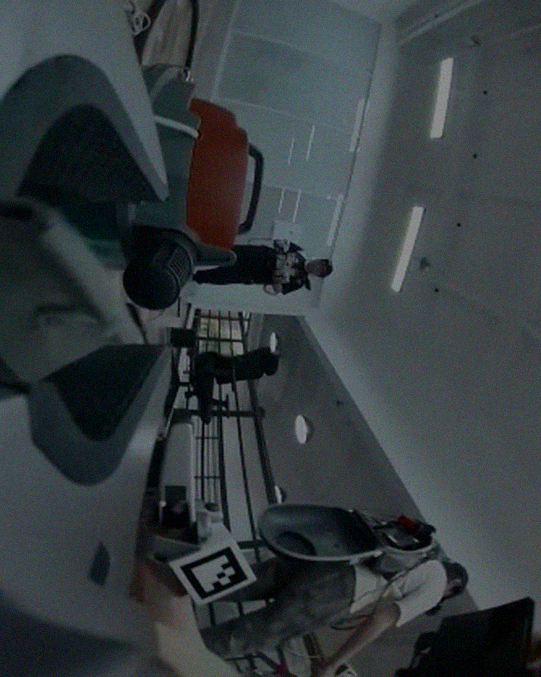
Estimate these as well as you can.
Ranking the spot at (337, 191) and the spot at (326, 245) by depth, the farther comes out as the spot at (326, 245).
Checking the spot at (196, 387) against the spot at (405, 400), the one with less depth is the spot at (196, 387).
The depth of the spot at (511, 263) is 2.2 meters.
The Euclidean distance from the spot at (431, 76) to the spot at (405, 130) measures 1.2 meters.
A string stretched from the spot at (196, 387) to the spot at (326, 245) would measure 3.2 meters.
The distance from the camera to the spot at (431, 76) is 2.2 meters.
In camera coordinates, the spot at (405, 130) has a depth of 2.9 meters.
